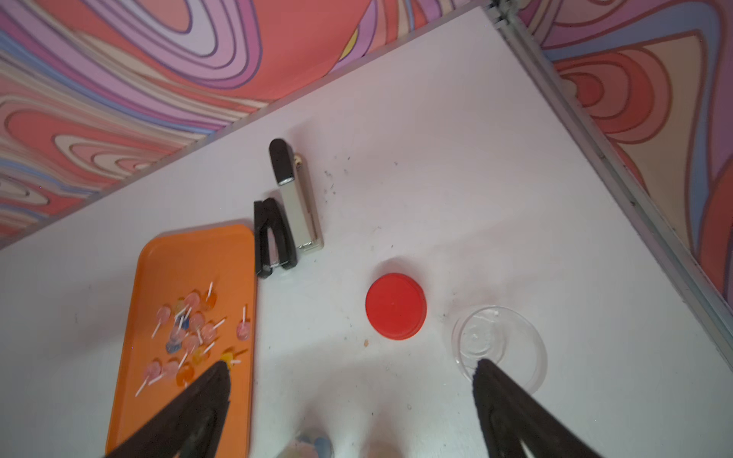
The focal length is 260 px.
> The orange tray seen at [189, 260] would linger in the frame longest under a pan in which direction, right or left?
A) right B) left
B
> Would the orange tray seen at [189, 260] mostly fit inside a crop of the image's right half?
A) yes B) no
B
